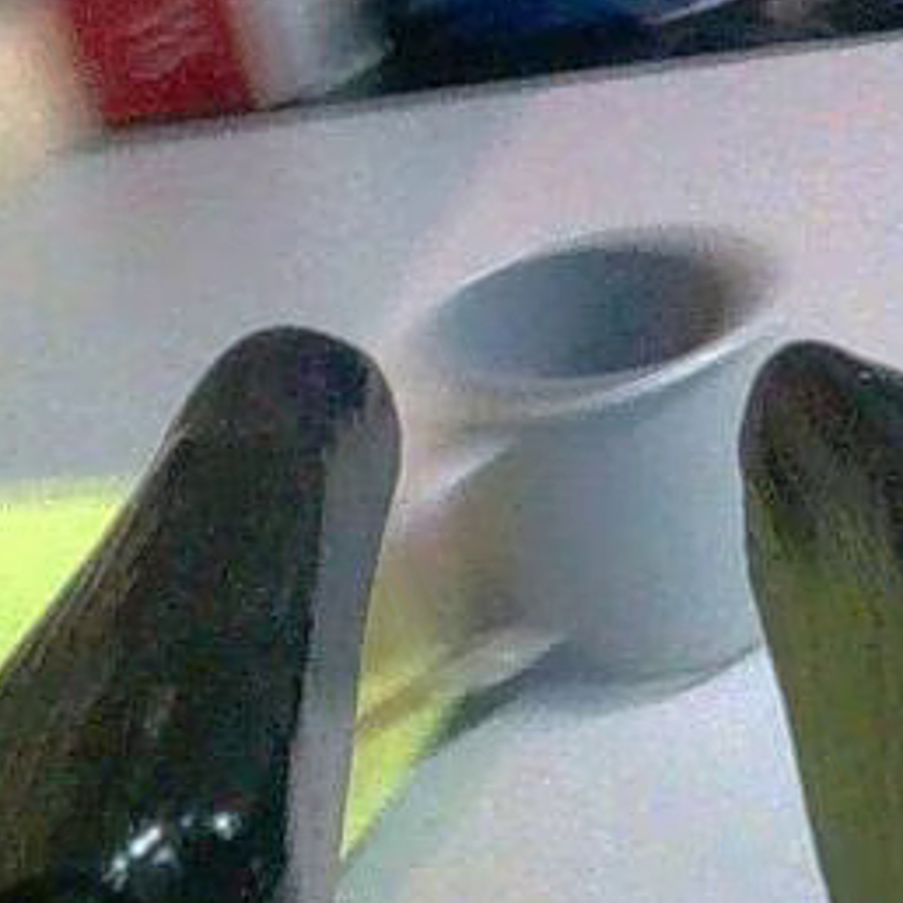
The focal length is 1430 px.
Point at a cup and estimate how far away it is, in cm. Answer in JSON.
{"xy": [558, 435], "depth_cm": 27.8}
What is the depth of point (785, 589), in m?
0.10
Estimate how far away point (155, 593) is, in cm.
6.6
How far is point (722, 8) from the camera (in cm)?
79.9
